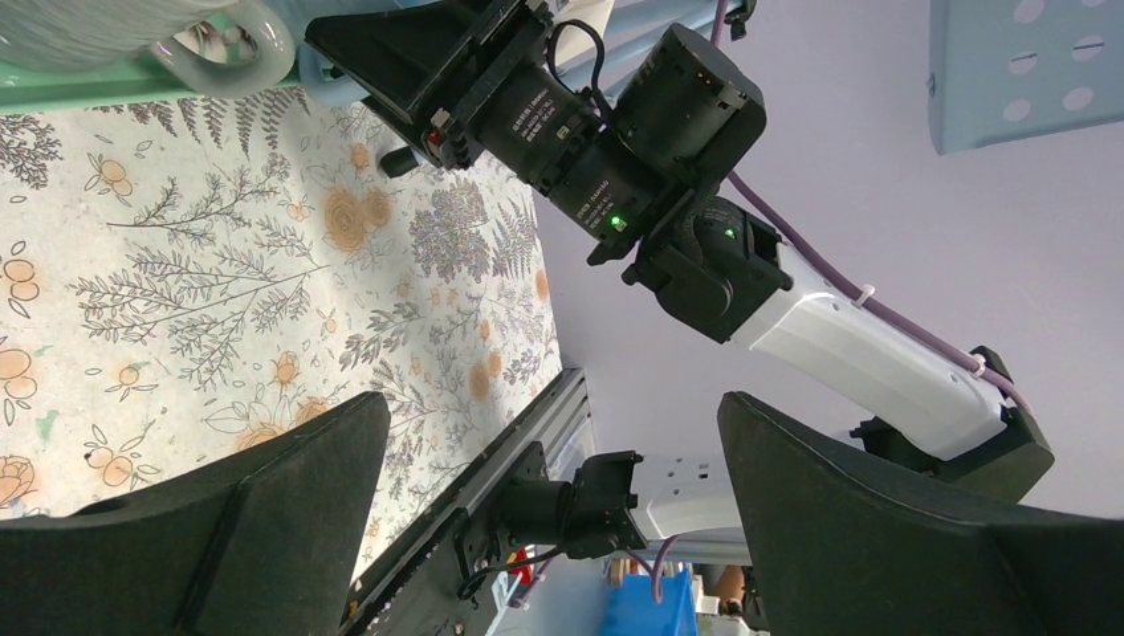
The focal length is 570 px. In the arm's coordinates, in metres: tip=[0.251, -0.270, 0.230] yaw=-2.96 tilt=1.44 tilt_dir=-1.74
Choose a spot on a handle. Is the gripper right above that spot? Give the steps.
Handle: at (220, 80)
Where the gripper would land: (33, 433)
Offset right in the picture ≈ 0.011 m
Offset up in the picture ≈ 0.169 m
Picture right, in the arm's axes = (cos(yaw), sin(yaw)) = (cos(-2.96), sin(-2.96)) = (-0.984, -0.181)
Picture up, in the arm's axes = (-sin(yaw), cos(yaw)) = (0.181, -0.984)
Move = offset right · picture right + offset up · picture up = 0.011 · (-0.984, -0.181) + 0.169 · (0.181, -0.984) = (0.020, -0.168) m
New position = tip + move = (0.251, -0.270) + (0.020, -0.168) = (0.271, -0.438) m
Length of the move = √(0.020² + (-0.168)²) = 0.169 m
Lined up (within 0.02 m)? 0.169 ≥ 0.02, so no
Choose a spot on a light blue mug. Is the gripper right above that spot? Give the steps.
Light blue mug: at (333, 92)
Where the gripper would land: (33, 433)
Offset right in the picture ≈ 0.071 m
Offset up in the picture ≈ 0.209 m
Picture right, in the arm's axes = (cos(yaw), sin(yaw)) = (cos(-2.96), sin(-2.96)) = (-0.984, -0.181)
Picture up, in the arm's axes = (-sin(yaw), cos(yaw)) = (0.181, -0.984)
Move = offset right · picture right + offset up · picture up = 0.071 · (-0.984, -0.181) + 0.209 · (0.181, -0.984) = (-0.032, -0.219) m
New position = tip + move = (0.251, -0.270) + (-0.032, -0.219) = (0.219, -0.489) m
Length of the move = √((-0.032)² + (-0.219)²) = 0.221 m
Lined up (within 0.02 m)? 0.221 ≥ 0.02, so no
